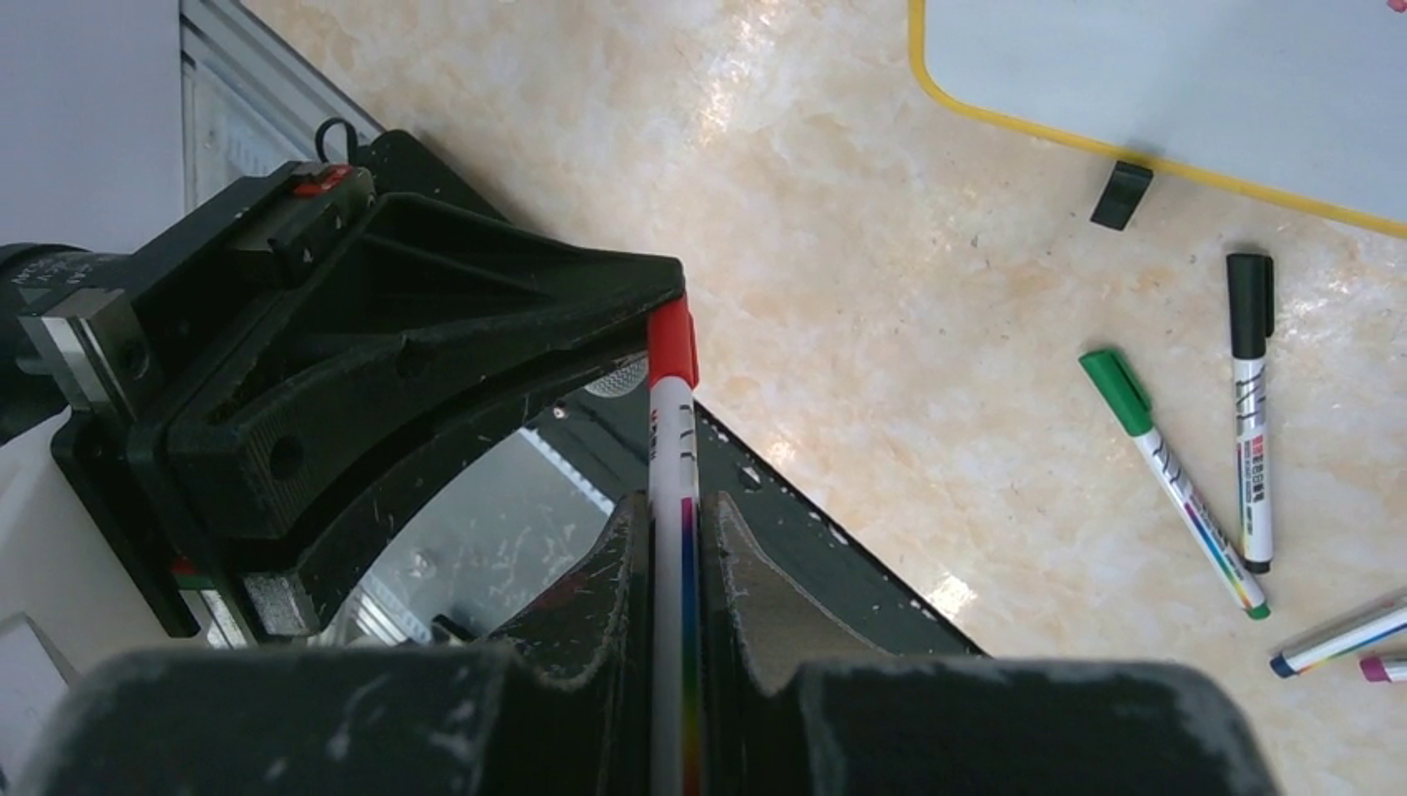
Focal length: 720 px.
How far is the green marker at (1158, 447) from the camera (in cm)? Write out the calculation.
Physical span ≈ 14.0 cm
Endpoints: (1096, 352), (1267, 614)
Span in the image = √((1267 - 1096)² + (614 - 352)²) = 313 px
Distance = focal length × physical span / span in the image = 720 × 14.0 / 313 = 32.2 cm
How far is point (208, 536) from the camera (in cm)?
11.9
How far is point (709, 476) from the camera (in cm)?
46.0
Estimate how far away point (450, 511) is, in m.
0.634
